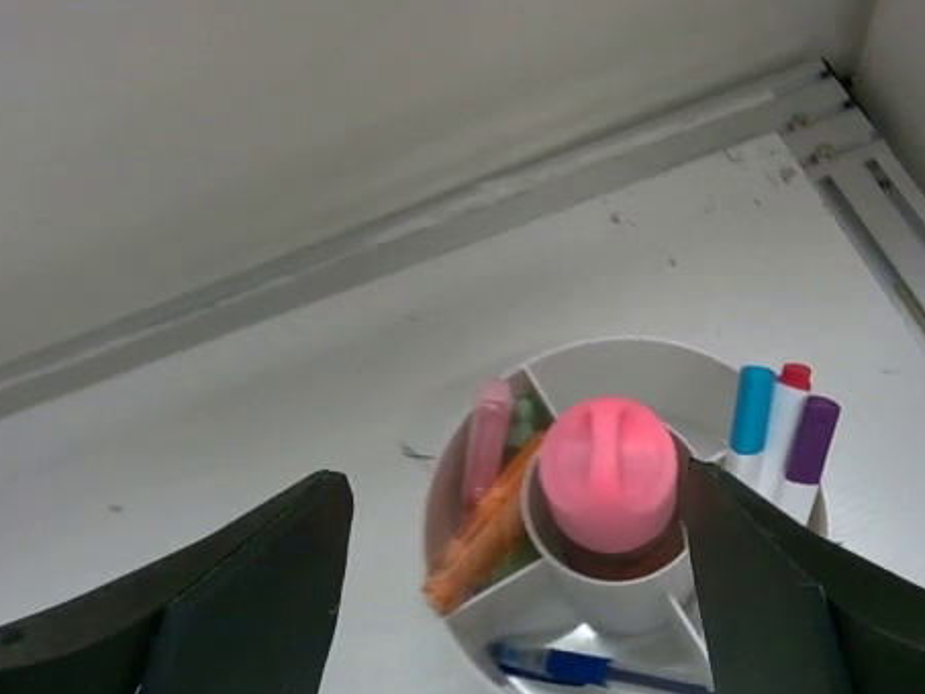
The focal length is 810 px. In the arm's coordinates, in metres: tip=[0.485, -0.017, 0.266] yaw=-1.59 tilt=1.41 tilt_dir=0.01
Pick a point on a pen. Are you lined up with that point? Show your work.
Pen: at (544, 664)
Going straight down, the gripper lands at: (601, 658)
Gap right in the image ≈ -0.021 m
Gap up in the image ≈ -0.001 m
Image right, in the arm's axes = (cos(yaw), sin(yaw)) = (cos(-1.59), sin(-1.59)) = (-0.019, -1.000)
Image up, in the arm's axes = (-sin(yaw), cos(yaw)) = (1.000, -0.019)
Move = gap right × image right + gap up × image up = -0.021 × (-0.019, -1.000) + (-0.001) × (1.000, -0.019) = (-0.001, 0.021) m
Target = tip + move = (0.485, -0.017) + (-0.001, 0.021) = (0.484, 0.004) m
Distance to move = √((-0.001)² + 0.021²) = 0.021 m
Lined up (within 0.02 m)? 0.021 ≥ 0.02, so no
